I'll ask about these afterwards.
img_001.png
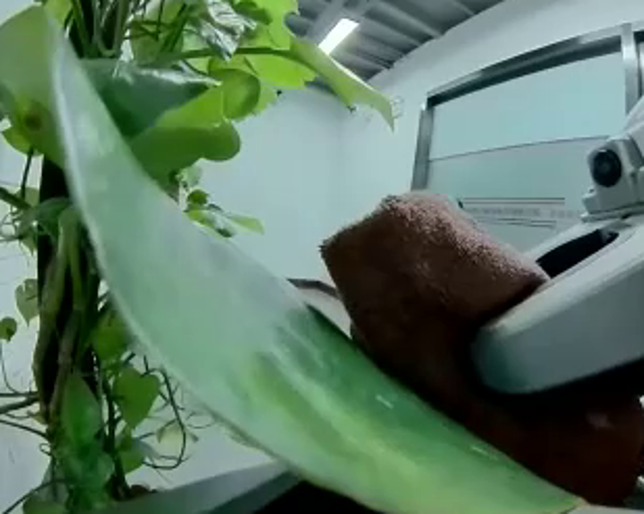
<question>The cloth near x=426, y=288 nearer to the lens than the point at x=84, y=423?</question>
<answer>yes</answer>
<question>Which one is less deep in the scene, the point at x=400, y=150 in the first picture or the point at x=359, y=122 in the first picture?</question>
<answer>the point at x=400, y=150 in the first picture</answer>
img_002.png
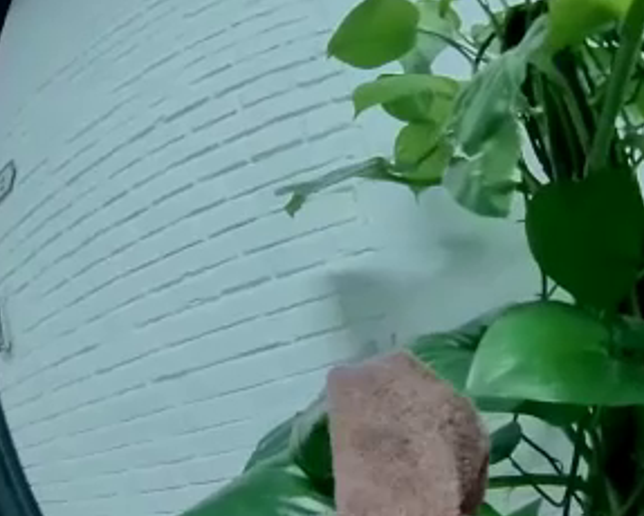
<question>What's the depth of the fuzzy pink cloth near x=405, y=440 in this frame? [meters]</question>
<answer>0.08m</answer>
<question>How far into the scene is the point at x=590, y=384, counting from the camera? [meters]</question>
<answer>0.09m</answer>
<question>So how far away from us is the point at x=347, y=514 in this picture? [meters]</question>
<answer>0.07m</answer>
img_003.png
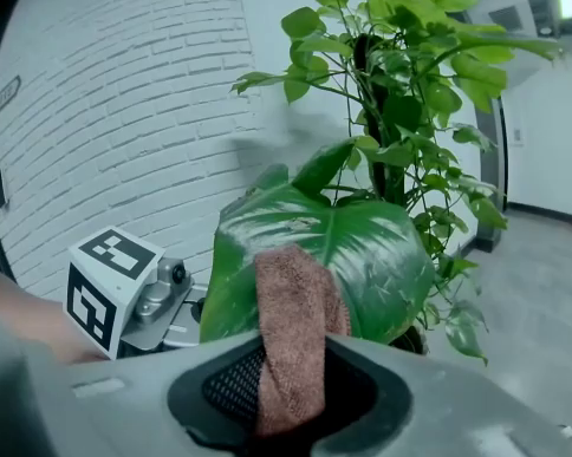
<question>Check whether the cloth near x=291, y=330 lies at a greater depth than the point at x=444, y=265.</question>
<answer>no</answer>
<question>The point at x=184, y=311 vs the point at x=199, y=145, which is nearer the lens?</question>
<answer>the point at x=184, y=311</answer>
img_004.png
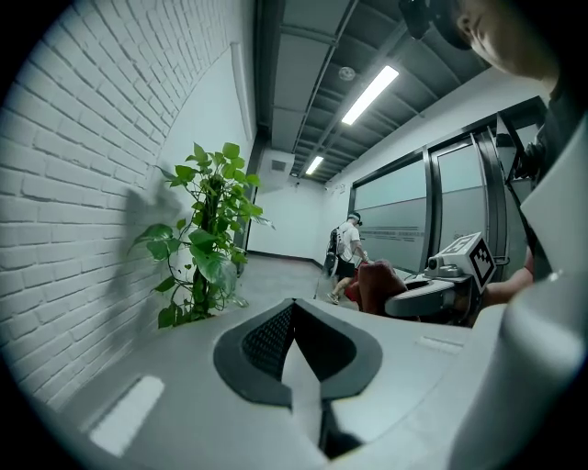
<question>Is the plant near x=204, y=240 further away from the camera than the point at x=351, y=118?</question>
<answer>no</answer>
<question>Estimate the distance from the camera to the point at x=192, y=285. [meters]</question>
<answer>0.75m</answer>
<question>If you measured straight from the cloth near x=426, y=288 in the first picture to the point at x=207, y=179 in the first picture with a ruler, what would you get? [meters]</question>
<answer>4.37m</answer>
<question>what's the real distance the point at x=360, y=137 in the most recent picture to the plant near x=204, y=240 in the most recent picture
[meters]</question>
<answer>3.44m</answer>
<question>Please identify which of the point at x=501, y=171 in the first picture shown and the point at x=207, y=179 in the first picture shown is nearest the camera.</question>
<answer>the point at x=501, y=171 in the first picture shown</answer>
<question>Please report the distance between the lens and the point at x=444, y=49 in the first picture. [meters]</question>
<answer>2.99m</answer>
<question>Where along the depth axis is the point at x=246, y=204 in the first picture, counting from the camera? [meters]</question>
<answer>4.26m</answer>
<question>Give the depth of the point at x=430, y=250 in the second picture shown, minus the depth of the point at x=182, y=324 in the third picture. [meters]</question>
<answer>0.48m</answer>
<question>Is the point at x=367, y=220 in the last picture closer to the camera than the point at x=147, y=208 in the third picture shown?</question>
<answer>no</answer>
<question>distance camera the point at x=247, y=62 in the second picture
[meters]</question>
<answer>0.78m</answer>
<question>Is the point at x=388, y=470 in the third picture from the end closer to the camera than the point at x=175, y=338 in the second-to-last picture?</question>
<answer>yes</answer>
